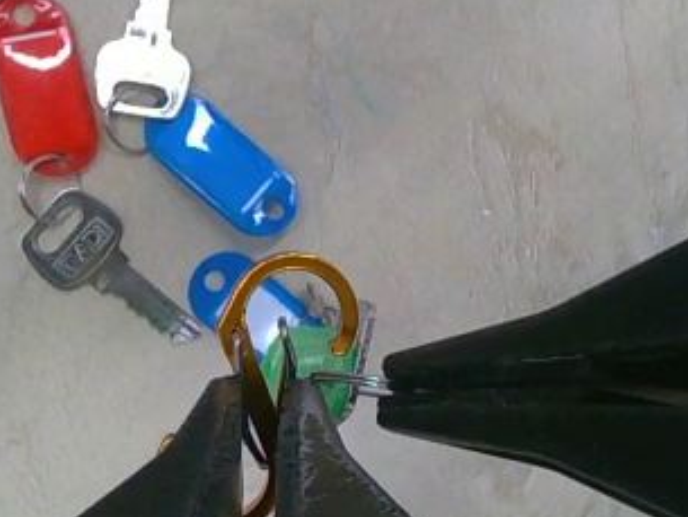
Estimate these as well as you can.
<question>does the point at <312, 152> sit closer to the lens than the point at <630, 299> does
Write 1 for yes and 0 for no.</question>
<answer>0</answer>
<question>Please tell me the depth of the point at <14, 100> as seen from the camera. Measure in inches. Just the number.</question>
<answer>8.6</answer>
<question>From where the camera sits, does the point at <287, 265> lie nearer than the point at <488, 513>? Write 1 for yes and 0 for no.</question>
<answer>1</answer>
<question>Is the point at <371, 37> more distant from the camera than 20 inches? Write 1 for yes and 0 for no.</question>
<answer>0</answer>
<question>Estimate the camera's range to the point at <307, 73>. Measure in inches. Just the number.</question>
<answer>10.1</answer>
